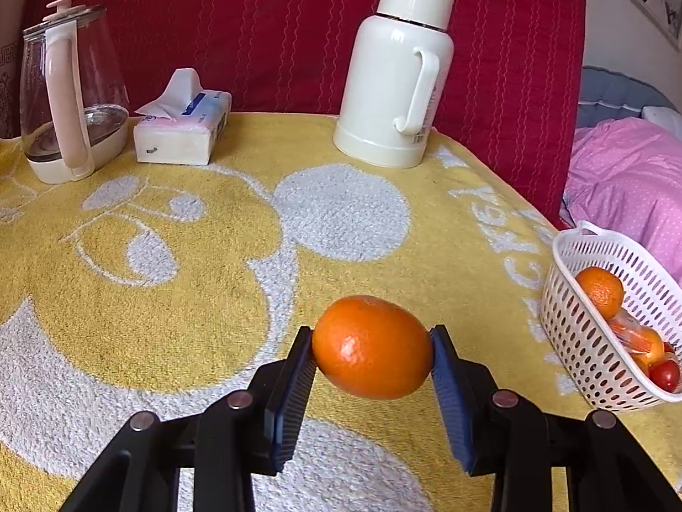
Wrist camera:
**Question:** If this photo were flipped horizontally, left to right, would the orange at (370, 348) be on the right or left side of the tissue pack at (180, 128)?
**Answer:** left

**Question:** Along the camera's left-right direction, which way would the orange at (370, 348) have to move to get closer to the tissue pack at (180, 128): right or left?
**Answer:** left

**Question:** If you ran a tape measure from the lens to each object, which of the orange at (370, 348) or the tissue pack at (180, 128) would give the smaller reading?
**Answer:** the orange

